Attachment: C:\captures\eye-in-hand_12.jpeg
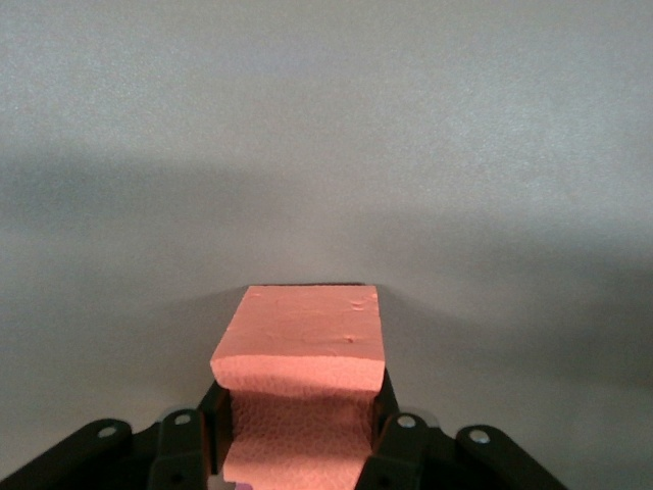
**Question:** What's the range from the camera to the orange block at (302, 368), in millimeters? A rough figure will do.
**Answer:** 126

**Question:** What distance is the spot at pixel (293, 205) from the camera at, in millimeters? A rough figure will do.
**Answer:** 182

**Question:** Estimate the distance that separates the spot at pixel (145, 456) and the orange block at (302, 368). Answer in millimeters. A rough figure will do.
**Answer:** 49

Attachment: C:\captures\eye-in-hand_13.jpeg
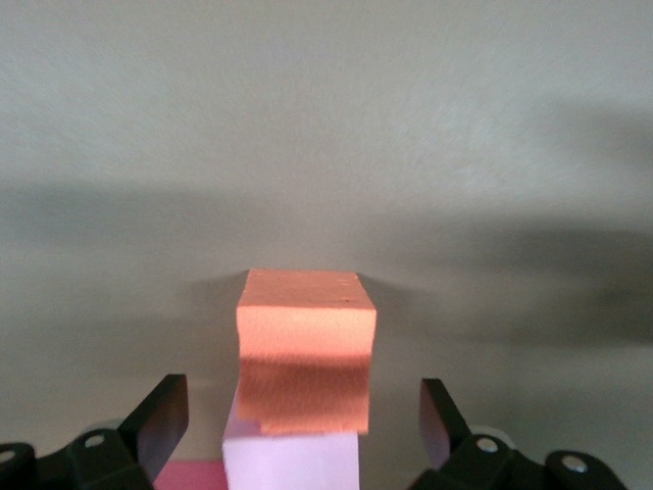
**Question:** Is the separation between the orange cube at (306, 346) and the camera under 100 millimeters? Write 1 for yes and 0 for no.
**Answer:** 0

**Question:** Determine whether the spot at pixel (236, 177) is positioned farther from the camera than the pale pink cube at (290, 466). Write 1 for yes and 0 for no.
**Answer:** 1

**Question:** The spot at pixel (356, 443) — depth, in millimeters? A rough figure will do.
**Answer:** 181

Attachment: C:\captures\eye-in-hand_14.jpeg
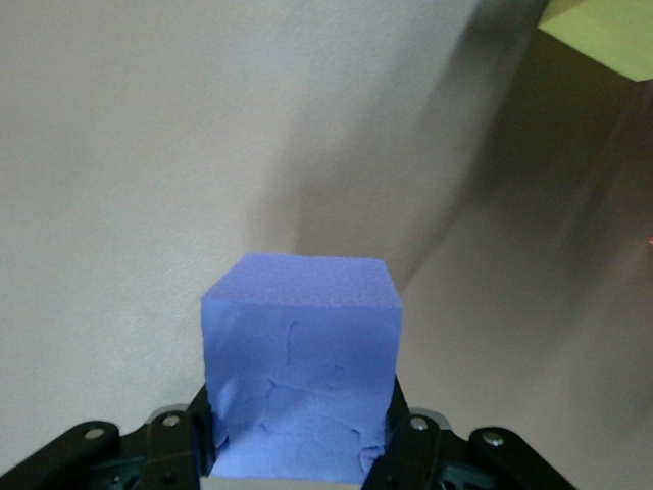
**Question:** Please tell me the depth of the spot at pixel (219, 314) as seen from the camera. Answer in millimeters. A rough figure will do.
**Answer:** 115

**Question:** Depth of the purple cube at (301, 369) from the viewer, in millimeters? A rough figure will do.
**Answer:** 118

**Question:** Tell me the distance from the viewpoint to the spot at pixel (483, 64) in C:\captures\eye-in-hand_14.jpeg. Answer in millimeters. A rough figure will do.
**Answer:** 201

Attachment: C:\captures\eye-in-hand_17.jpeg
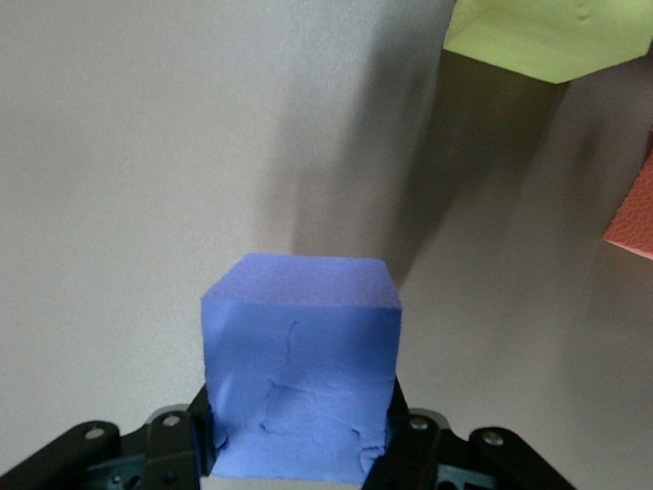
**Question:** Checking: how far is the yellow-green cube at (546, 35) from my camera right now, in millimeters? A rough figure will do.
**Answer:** 151

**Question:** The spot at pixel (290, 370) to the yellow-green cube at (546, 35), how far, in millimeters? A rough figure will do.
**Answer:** 156

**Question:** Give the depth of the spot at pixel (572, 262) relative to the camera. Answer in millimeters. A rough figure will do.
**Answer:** 223

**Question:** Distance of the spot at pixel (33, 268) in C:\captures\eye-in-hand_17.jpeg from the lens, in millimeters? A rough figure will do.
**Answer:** 221

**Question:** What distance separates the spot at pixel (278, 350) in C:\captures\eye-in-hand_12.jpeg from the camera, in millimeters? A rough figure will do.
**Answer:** 129

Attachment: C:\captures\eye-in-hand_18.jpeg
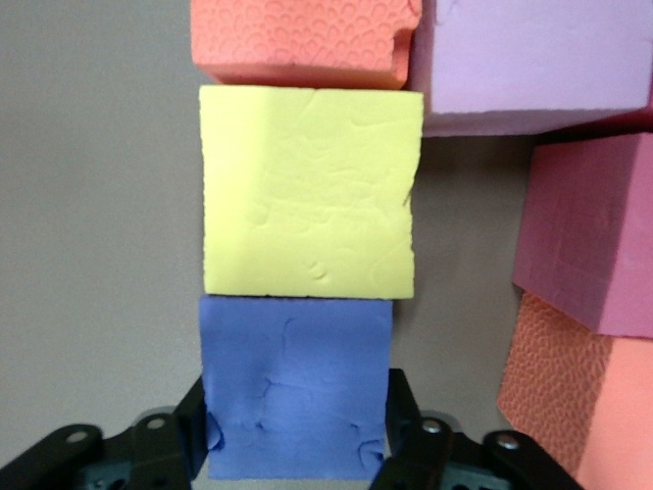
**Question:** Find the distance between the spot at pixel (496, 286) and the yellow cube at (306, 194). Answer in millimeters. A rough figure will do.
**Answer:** 109

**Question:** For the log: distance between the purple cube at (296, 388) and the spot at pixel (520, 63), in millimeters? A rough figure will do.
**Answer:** 112

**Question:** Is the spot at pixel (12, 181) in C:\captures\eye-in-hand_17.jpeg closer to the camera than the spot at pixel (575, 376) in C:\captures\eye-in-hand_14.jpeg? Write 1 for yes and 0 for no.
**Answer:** 1

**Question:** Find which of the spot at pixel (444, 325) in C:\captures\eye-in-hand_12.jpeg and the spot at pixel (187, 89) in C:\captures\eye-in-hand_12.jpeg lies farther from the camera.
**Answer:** spot at pixel (444, 325) in C:\captures\eye-in-hand_12.jpeg

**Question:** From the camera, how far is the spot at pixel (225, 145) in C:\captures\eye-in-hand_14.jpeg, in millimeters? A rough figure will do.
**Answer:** 205

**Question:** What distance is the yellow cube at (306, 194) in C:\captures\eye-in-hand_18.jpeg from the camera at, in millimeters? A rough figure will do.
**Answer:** 112

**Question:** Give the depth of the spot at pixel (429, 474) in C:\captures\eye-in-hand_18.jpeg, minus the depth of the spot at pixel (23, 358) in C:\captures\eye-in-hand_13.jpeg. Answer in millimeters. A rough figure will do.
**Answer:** -132

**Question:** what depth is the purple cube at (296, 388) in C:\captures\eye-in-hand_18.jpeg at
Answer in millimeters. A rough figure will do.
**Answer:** 121

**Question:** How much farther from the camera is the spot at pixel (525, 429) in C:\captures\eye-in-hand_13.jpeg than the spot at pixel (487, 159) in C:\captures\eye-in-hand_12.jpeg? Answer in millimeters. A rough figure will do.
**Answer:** 69

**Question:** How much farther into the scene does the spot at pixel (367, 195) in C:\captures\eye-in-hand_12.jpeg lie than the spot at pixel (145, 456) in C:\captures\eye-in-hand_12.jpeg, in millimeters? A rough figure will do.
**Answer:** 76

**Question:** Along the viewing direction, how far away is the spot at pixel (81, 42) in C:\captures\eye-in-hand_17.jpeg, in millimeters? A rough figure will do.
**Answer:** 194

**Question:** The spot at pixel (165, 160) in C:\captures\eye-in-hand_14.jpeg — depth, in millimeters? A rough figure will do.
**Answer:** 205

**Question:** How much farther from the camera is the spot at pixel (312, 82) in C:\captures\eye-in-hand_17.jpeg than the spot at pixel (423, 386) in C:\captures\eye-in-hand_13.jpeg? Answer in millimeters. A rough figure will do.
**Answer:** 55

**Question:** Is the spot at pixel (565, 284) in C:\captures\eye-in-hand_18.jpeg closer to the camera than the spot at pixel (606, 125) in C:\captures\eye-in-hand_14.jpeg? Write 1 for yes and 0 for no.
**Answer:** 1

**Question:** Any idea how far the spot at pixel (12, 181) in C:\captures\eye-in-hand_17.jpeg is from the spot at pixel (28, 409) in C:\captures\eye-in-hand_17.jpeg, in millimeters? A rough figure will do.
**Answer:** 141

